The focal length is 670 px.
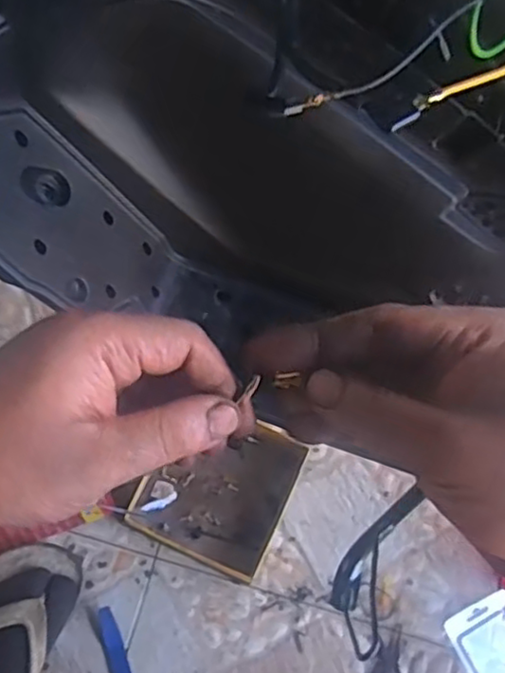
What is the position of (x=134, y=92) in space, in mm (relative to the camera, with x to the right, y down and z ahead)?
(-76, -150, 438)

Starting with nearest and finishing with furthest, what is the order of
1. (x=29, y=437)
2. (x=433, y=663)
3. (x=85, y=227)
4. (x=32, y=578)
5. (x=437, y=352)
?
(x=29, y=437), (x=437, y=352), (x=85, y=227), (x=32, y=578), (x=433, y=663)

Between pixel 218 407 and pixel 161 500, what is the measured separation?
54.9cm

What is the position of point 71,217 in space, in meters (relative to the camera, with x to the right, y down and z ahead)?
(-0.126, -0.080, 0.468)

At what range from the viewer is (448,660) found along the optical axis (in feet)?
2.48

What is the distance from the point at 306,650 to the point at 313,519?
15.2 cm

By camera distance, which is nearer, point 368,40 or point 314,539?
point 368,40

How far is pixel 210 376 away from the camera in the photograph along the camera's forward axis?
0.26m

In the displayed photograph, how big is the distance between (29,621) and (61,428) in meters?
0.51

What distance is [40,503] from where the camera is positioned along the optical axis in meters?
0.23

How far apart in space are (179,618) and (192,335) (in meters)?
0.58

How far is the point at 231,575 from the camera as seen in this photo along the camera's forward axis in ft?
2.40

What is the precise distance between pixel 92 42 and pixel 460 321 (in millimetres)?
291

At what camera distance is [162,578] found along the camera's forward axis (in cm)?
74.6

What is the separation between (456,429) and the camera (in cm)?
22.6

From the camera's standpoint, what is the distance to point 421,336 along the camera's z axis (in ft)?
0.81

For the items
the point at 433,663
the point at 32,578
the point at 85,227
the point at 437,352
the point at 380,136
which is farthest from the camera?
the point at 433,663

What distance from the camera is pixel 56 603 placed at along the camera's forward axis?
2.247 feet

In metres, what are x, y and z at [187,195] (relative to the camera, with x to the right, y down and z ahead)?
(-0.048, -0.096, 0.487)

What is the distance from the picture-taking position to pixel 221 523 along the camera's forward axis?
770mm

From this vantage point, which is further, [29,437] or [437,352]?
[437,352]

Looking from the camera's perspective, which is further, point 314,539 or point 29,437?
point 314,539

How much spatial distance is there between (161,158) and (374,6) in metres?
0.16
